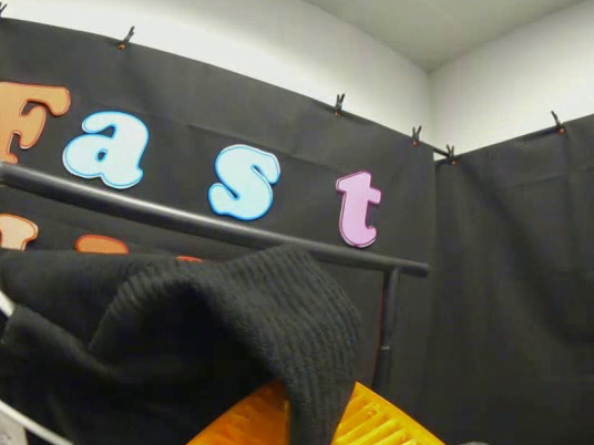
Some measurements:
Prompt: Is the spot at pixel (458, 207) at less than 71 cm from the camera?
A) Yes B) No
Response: B) No

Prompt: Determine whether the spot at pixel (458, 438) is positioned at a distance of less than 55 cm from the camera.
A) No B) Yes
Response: A) No

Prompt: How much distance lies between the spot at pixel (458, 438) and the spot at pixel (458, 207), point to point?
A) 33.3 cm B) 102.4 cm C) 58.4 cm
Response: B) 102.4 cm

